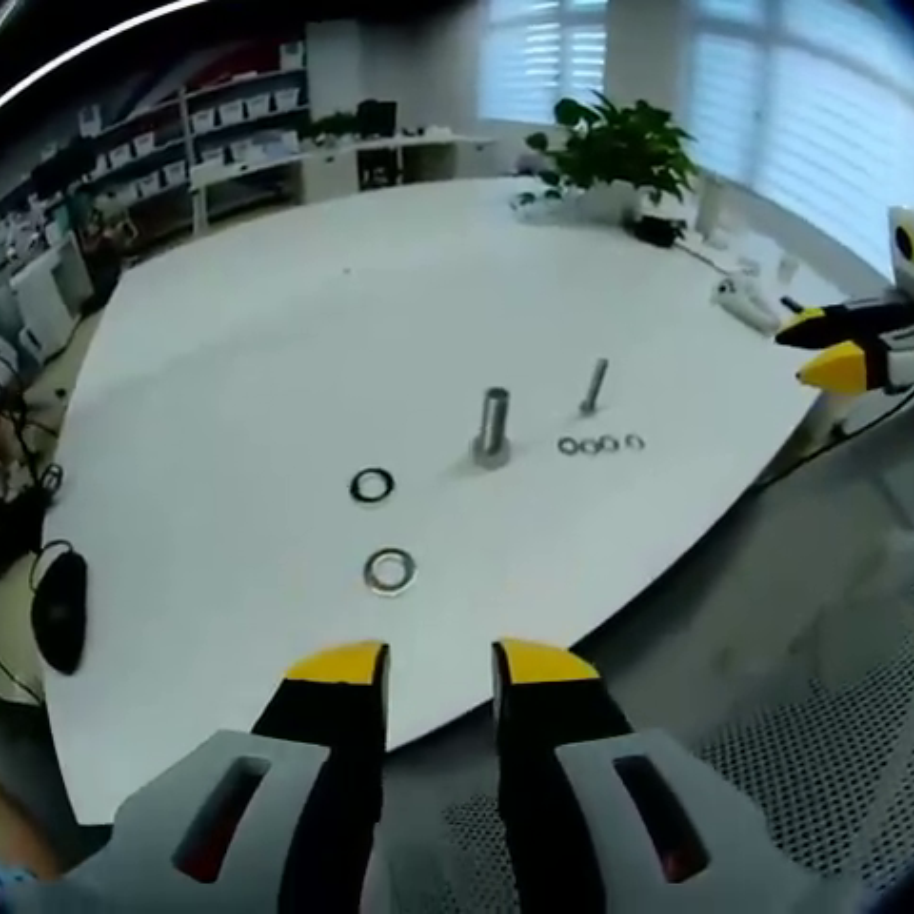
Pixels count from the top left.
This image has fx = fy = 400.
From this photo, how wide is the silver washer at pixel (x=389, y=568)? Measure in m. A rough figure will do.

roughly 0.04 m

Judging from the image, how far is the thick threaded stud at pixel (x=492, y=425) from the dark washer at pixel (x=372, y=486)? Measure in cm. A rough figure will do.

roughly 10 cm

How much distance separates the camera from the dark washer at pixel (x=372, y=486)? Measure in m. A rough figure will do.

roughly 0.32 m

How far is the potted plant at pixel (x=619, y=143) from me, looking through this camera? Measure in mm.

roughly 597 mm

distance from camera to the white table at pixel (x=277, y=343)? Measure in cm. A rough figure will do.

roughly 45 cm

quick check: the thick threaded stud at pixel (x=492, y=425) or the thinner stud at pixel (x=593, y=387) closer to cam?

the thick threaded stud

